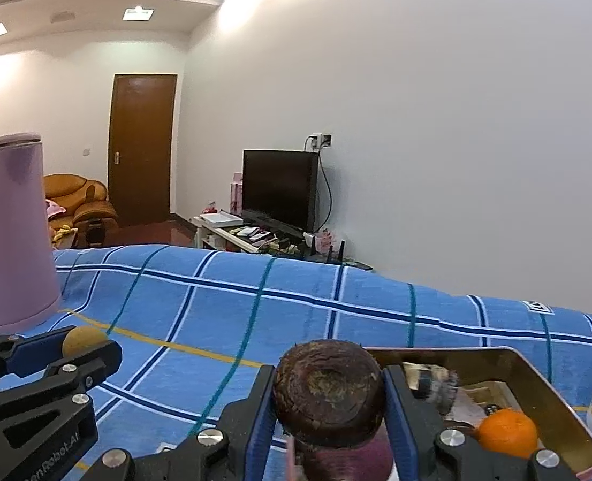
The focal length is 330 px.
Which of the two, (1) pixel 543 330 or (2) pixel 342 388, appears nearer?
(2) pixel 342 388

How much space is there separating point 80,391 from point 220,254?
291 millimetres

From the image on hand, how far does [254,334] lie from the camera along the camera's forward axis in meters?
0.309

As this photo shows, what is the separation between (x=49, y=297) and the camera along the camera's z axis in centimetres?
33.6

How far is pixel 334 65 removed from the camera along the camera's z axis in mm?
1740

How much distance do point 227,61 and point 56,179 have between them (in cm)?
231.2

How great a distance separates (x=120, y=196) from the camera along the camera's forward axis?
3.974 m

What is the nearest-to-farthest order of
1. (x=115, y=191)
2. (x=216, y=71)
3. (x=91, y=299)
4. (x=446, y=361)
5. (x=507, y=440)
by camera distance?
(x=507, y=440)
(x=446, y=361)
(x=91, y=299)
(x=216, y=71)
(x=115, y=191)

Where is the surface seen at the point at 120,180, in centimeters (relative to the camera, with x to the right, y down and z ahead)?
(-234.4, -87.8, 392.4)

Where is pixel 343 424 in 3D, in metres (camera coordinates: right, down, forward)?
(0.014, 0.057, 0.090)

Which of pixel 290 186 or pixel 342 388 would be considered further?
pixel 290 186

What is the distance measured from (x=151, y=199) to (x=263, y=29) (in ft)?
9.201

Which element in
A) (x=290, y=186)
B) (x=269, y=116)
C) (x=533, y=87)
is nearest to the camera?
(x=533, y=87)

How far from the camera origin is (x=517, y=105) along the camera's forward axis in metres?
0.969

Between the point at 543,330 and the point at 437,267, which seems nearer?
the point at 543,330

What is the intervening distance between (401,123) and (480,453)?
5.118 feet

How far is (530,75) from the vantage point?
2.946 feet

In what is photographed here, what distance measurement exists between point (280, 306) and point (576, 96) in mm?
1239

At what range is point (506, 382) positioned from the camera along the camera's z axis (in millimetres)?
237

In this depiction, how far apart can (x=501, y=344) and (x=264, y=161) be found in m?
1.989

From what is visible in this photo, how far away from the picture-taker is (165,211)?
4.418 meters

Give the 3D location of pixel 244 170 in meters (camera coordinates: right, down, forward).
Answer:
(-0.374, -0.509, 2.321)

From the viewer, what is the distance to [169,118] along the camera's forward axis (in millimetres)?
4142
